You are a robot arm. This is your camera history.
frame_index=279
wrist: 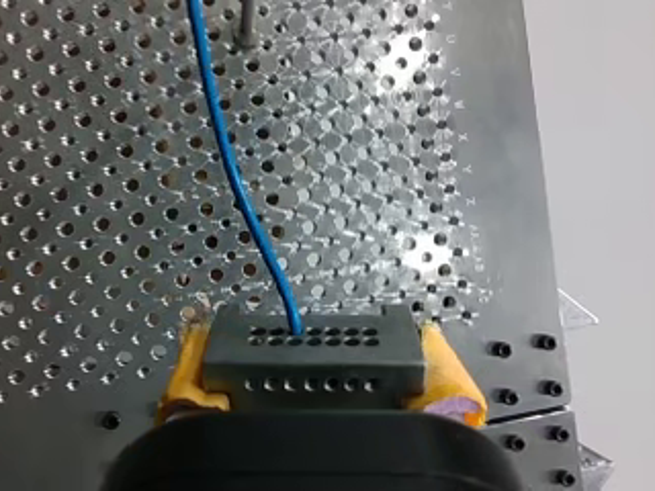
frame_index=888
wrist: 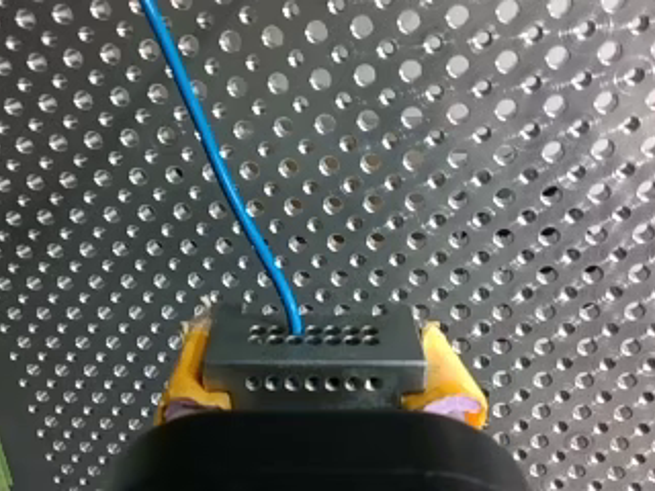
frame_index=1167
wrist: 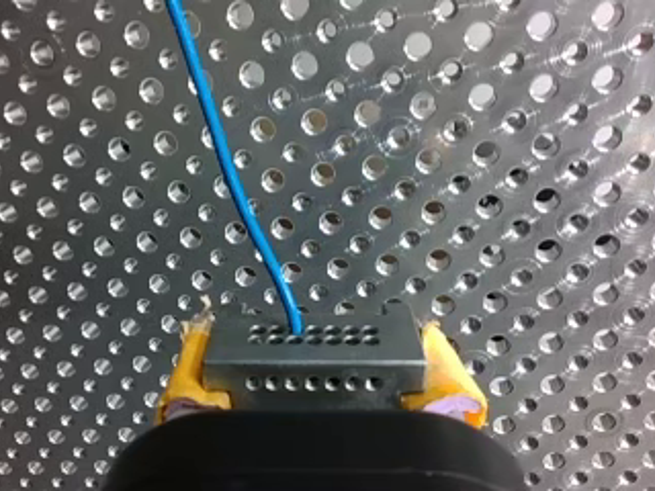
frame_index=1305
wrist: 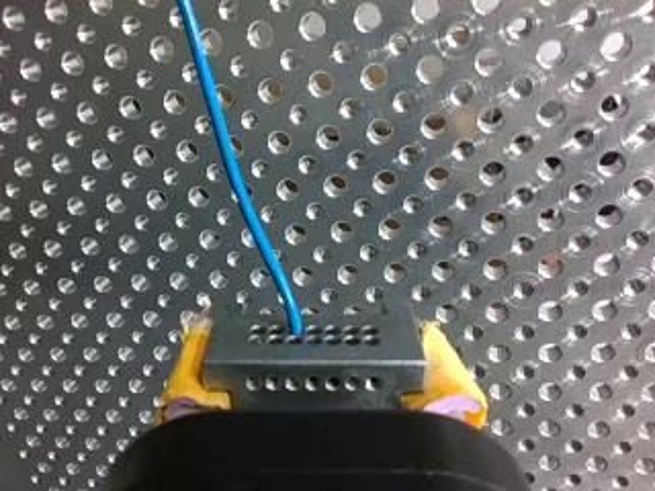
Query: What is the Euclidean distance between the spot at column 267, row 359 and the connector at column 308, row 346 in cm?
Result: It comes to 0.9 cm.
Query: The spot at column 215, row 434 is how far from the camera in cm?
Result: I'd estimate 8.0 cm.
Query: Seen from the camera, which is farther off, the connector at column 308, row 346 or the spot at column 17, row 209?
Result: the spot at column 17, row 209
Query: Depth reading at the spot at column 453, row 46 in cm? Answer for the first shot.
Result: Around 38.5 cm.
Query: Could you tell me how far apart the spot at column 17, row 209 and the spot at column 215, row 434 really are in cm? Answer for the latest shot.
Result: Close to 24.5 cm.
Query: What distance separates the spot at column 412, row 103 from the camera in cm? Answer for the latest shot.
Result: 22.9 cm.
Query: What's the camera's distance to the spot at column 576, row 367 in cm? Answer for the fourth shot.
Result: Its depth is about 26.5 cm.
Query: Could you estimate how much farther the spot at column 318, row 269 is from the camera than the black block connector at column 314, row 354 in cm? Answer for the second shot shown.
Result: My estimate is 20.6 cm.
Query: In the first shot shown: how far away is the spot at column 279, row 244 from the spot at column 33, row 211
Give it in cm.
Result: ~14.1 cm
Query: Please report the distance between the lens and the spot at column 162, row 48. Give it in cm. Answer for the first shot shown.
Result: Roughly 35.7 cm.
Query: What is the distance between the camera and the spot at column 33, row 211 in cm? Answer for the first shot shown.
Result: Approximately 34.6 cm.
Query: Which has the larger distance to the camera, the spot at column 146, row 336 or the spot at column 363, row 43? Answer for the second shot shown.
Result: I'd go with the spot at column 146, row 336.
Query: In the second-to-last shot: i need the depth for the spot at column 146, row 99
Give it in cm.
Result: Close to 23.6 cm.
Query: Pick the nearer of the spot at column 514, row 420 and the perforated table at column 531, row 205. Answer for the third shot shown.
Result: The perforated table at column 531, row 205, it seems.
